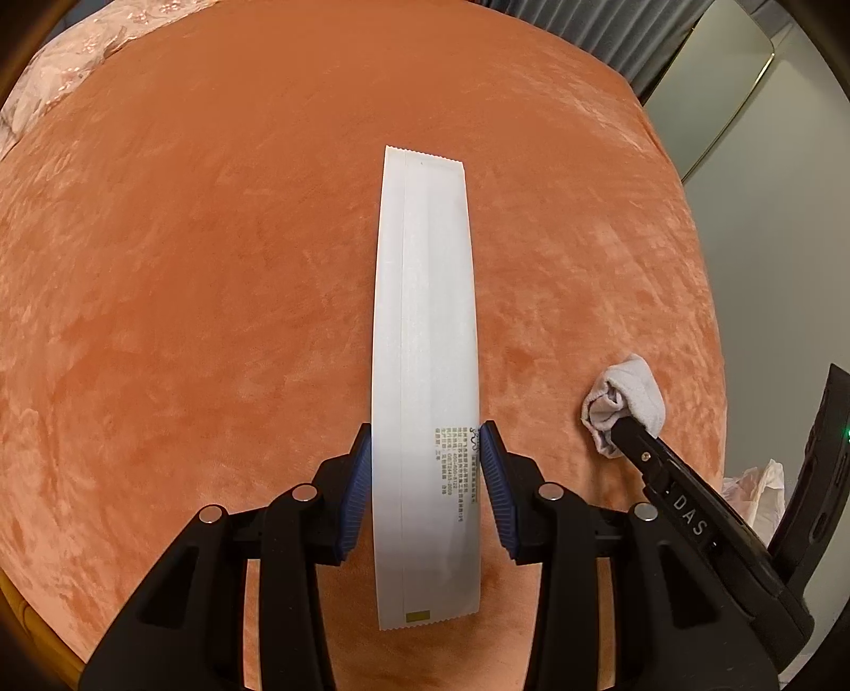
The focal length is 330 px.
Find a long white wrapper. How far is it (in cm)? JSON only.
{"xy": [426, 488], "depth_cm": 10.7}
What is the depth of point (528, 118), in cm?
31.5
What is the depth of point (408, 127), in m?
0.251
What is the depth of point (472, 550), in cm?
10.6
